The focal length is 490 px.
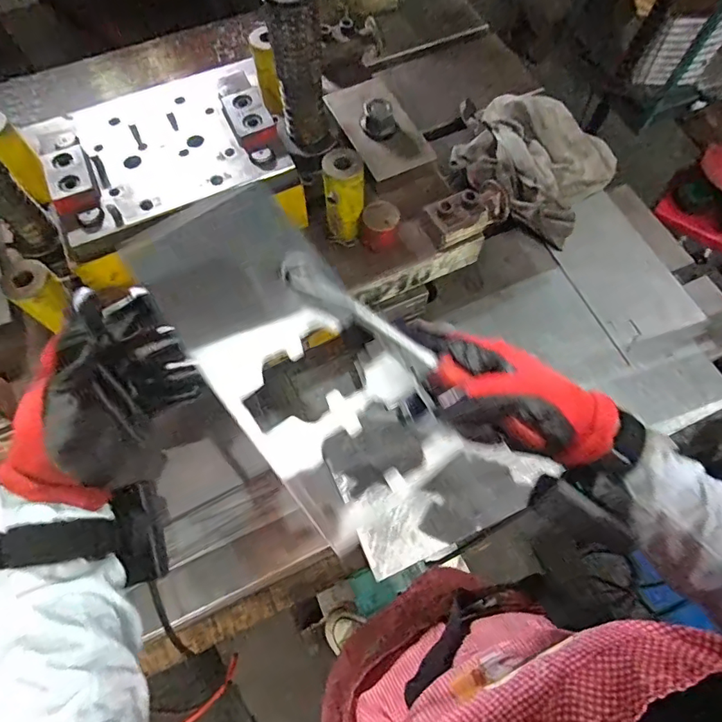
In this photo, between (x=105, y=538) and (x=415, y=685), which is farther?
(x=415, y=685)

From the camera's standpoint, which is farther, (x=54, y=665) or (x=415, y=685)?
(x=415, y=685)

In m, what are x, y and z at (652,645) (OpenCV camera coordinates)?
(0.138, 0.135, 0.231)

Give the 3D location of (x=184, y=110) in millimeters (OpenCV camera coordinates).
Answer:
(-185, -262, 509)

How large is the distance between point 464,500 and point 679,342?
360mm

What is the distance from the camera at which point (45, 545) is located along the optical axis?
0.317 meters

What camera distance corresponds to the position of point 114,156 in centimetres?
48.1

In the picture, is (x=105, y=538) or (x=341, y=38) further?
(x=341, y=38)

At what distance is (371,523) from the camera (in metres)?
0.553

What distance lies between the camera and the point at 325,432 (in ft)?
1.117

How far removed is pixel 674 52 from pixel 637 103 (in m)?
0.389

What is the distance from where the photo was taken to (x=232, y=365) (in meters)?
0.337

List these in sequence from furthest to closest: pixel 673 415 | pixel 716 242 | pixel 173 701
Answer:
pixel 173 701
pixel 716 242
pixel 673 415

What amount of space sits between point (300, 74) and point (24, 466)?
15.63 inches

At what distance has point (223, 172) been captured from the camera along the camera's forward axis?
47.7 centimetres

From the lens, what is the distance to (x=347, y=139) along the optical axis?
0.575 metres

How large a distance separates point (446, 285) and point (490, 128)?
25.8 centimetres

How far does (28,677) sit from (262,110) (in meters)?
0.485

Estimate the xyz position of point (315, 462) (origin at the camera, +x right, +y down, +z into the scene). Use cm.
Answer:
(-3.2, 7.0, 33.5)

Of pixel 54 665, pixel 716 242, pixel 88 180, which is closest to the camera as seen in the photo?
pixel 54 665

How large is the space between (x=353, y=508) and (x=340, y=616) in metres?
0.827

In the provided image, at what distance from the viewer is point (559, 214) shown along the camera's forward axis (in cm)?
71.9

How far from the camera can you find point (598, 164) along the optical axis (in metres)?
0.722
